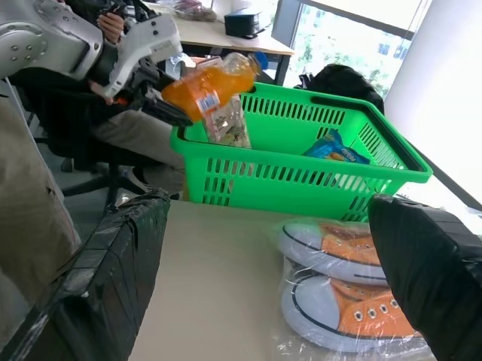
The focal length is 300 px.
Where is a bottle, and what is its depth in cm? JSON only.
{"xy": [203, 92], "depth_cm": 38.8}
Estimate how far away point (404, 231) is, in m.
0.08
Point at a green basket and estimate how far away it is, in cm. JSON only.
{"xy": [268, 177], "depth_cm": 43.7}
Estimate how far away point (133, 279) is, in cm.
7.1
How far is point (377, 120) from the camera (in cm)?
58.0
